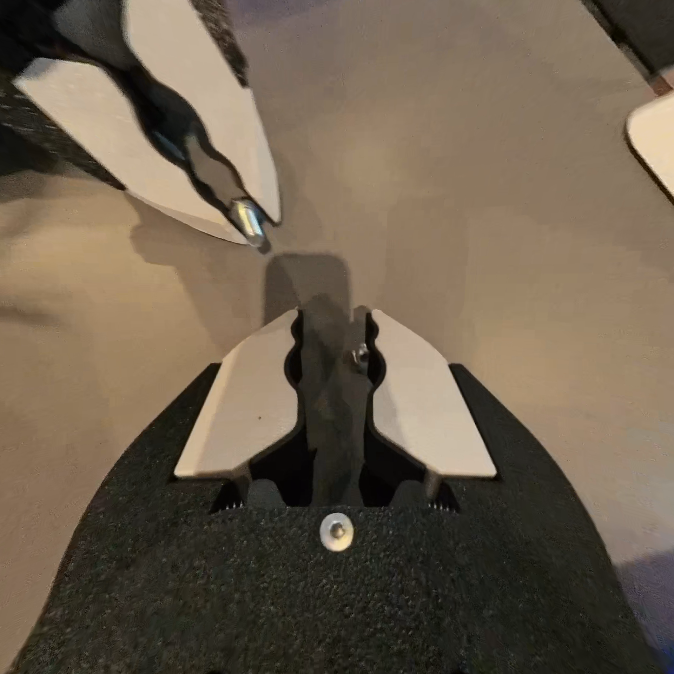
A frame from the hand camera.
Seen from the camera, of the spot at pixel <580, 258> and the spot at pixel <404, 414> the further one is the spot at pixel <580, 258>.
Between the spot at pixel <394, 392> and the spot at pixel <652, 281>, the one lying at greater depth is the spot at pixel <652, 281>.
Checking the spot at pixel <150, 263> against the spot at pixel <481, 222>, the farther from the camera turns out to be the spot at pixel <481, 222>.
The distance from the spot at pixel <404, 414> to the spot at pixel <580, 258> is 201 mm.
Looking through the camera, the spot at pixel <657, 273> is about 198 mm away.
